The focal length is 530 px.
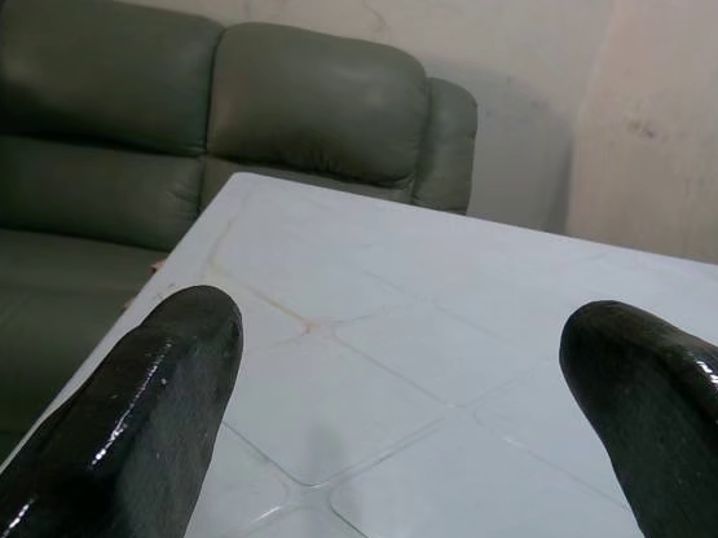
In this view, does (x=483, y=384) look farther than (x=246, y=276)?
No

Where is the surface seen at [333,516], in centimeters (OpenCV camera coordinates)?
(-1.1, 10.7, 22.4)

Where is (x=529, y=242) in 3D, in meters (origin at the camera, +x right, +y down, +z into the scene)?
(0.249, -0.038, 0.762)

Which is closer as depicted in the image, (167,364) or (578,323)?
(167,364)

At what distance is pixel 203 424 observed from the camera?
0.268 ft

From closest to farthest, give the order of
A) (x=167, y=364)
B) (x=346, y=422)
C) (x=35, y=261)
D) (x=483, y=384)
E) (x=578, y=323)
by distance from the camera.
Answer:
1. (x=167, y=364)
2. (x=578, y=323)
3. (x=346, y=422)
4. (x=483, y=384)
5. (x=35, y=261)

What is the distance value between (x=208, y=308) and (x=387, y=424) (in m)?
0.22

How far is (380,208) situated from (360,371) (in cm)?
45.9

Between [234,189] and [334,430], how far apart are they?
45.6 cm

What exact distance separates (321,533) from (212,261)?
27.7 centimetres

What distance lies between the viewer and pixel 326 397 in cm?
30.1

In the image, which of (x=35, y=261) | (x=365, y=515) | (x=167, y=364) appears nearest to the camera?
(x=167, y=364)

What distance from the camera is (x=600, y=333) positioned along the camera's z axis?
0.09 meters

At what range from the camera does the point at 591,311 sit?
0.311 ft

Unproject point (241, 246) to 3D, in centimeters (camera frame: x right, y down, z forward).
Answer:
(-10.9, -2.1, 48.7)

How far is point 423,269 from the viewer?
530mm

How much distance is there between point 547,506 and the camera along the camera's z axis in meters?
0.26

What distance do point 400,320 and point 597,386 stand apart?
326 mm

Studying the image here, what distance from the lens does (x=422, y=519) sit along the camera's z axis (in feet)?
0.76

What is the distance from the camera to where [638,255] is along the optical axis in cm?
75.6

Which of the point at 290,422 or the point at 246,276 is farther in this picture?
the point at 246,276

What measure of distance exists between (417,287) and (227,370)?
396mm

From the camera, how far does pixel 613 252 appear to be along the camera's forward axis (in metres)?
0.76
